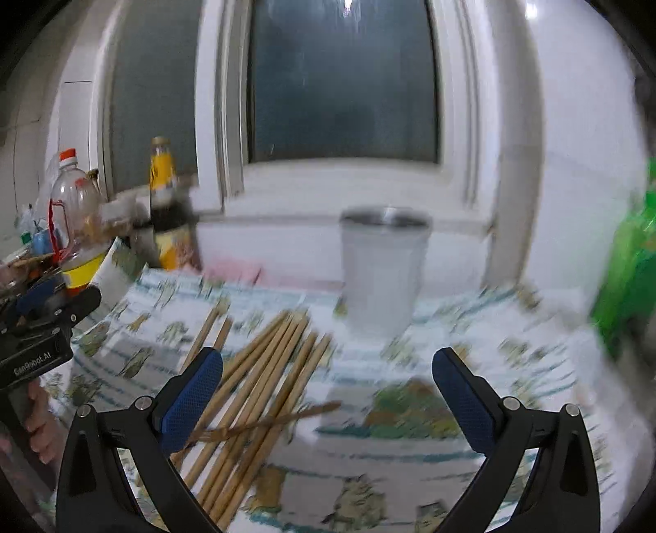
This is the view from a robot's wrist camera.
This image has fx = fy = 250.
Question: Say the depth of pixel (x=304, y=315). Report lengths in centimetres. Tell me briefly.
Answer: The camera sees pixel (x=304, y=315) at a depth of 29.3 cm.

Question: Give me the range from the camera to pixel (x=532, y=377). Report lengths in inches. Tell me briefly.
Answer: The distance between the lens and pixel (x=532, y=377) is 6.9 in.

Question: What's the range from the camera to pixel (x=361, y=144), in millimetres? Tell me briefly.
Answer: The depth of pixel (x=361, y=144) is 365 mm.

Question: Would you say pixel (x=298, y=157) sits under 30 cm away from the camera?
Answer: no

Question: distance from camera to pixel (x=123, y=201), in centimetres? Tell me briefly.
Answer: The estimated depth of pixel (x=123, y=201) from the camera is 31.4 cm.

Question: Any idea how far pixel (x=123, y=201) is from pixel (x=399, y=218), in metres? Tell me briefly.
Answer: Going straight from pixel (x=123, y=201) to pixel (x=399, y=218) covers 0.439 m.

